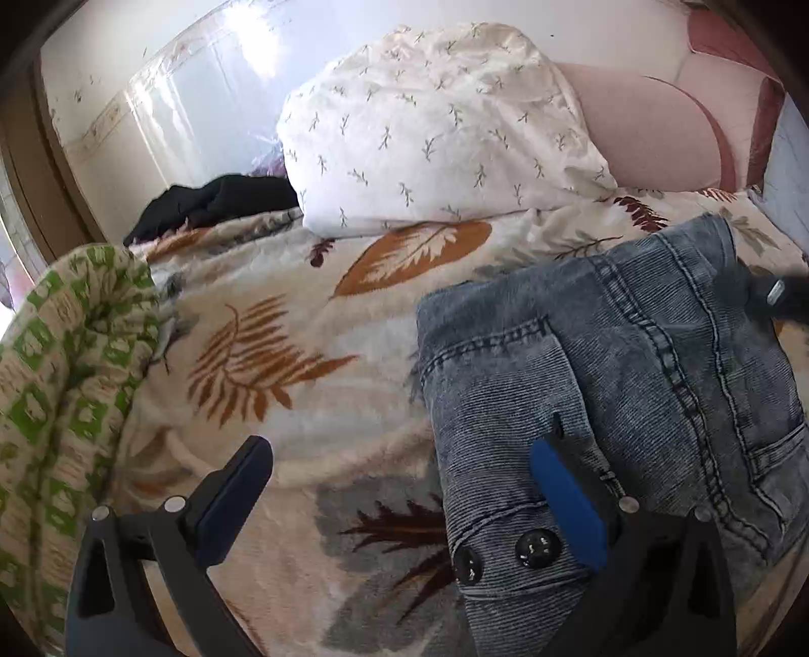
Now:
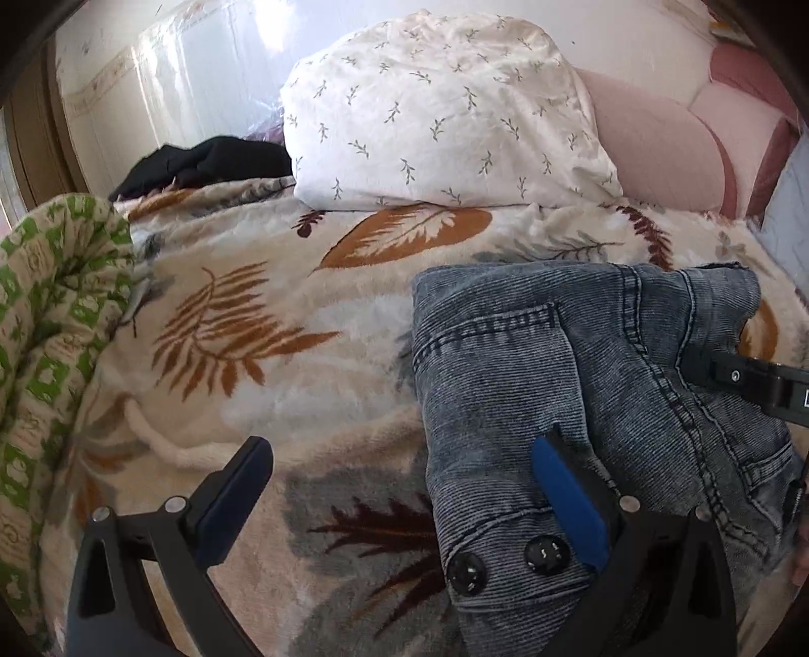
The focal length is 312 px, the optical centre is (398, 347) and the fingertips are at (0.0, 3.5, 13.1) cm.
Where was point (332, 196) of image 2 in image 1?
[339, 225]
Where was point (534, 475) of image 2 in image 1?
[532, 472]
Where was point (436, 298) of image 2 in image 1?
[435, 321]
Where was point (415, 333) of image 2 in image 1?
[421, 353]
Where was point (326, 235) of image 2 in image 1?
[337, 263]
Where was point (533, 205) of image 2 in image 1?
[530, 210]
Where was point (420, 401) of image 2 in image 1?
[429, 411]
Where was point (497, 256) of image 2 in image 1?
[497, 268]
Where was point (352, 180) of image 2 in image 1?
[355, 209]
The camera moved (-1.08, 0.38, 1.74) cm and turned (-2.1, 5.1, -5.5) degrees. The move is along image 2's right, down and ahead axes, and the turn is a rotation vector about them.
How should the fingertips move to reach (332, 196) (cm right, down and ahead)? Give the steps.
Same point in image 1: (339, 225)
Lens distortion: too large to triangulate
Depth: about 28.9 cm
Right of the camera: about -6.8 cm
Down from the camera: about -15.6 cm
From the fingertips = (right, down, depth) - fingertips = (-6.8, -15.6, 28.9) - (0.0, 3.5, 13.1) = (-6.8, -19.1, 15.8) cm
Between the fingers? no
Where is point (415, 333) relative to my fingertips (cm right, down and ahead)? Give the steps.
Same point in image 1: (421, 353)
Lens distortion: small
Without the rotation = (421, 353) rotated by (2.1, -5.1, 5.5) degrees = (393, 342)
Parallax in x = 393 - 415 = -22 px
Pixels from centre = 393 - 398 = -5 px
Depth = (focal length * move right - pixels from centre * move ahead) / parallax = (312 * (-1.08) - (-5) * 1.74) / (-22) = (-336.96 - (-8.7)) / (-22) = -328.26 / (-22) = 14.9 cm
Right of the camera = (x - centre x) * depth / focal length = (415 - 398) * 14.9 / 312 = 0.8 cm
Down from the camera = (y - centre y) * depth / focal length = (333 - 347) * 14.9 / 312 = -0.7 cm
From the fingertips = (right, down, depth) - fingertips = (0.8, -0.7, 14.9) - (0.0, 3.5, 13.1) = (0.8, -4.2, 1.8) cm
Between the fingers? no
